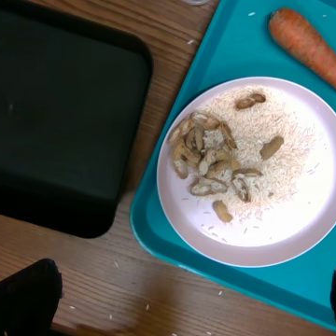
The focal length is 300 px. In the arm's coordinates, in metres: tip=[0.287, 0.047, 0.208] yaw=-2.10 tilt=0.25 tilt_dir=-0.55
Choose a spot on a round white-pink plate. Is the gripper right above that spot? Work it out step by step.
Round white-pink plate: pixel (307, 210)
Where the gripper would land: (194, 162)
Offset right in the image ≈ 0.115 m
Offset up in the image ≈ -0.051 m
Image right, in the arm's axes = (cos(yaw), sin(yaw)) = (cos(-2.10), sin(-2.10)) = (-0.505, -0.863)
Image up, in the arm's axes = (-sin(yaw), cos(yaw)) = (0.863, -0.505)
Move = offset right · image right + offset up · image up = 0.115 · (-0.505, -0.863) + (-0.051) · (0.863, -0.505) = (-0.102, -0.073) m
Target = tip + move = (0.287, 0.047) + (-0.102, -0.073) = (0.185, -0.026) m
Distance to move = √((-0.102)² + (-0.073)²) = 0.125 m
Lined up (within 0.02 m)? 0.125 ≥ 0.02, so no
